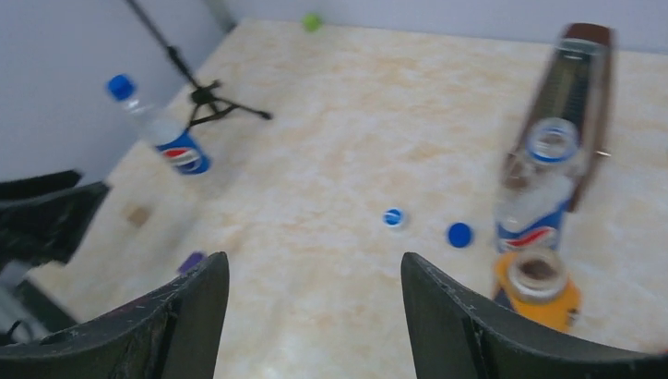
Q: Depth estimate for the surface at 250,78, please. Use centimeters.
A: 80.1 cm
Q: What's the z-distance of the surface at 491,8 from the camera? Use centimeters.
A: 63.3 cm
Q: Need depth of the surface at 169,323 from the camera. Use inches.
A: 3.4 in
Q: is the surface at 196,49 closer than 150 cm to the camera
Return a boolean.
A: true
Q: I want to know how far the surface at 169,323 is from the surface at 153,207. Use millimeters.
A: 654 mm
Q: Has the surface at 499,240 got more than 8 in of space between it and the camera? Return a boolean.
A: true
